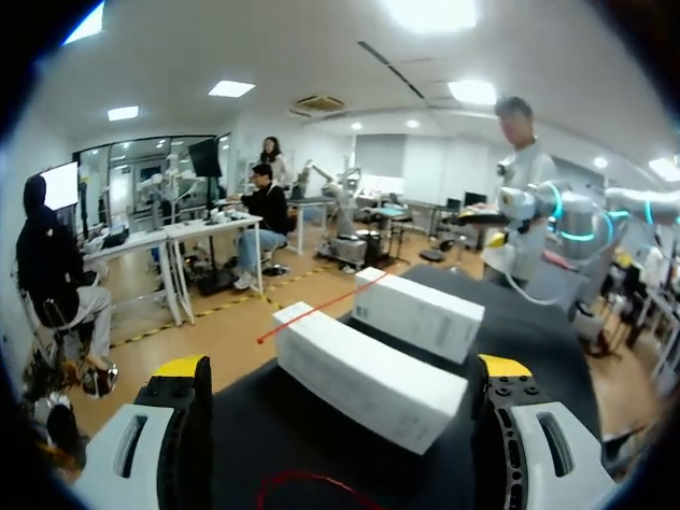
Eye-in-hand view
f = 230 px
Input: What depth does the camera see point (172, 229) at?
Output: About 141.6 cm.
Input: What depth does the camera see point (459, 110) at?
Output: About 287.9 cm.
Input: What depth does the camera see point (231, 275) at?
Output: About 226.2 cm.
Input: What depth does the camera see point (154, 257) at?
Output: About 228.6 cm.
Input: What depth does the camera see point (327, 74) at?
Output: About 237.3 cm.
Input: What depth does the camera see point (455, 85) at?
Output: About 211.3 cm.
